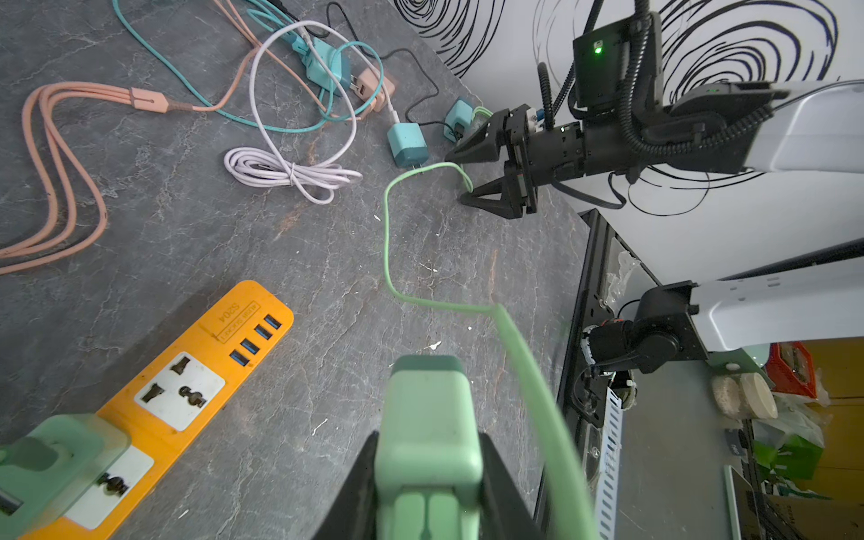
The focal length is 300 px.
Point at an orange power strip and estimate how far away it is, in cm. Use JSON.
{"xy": [196, 369], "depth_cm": 19.7}
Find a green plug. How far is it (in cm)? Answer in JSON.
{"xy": [428, 411], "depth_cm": 8.0}
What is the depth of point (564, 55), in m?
0.498
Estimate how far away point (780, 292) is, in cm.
29.0
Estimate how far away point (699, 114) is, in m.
0.248
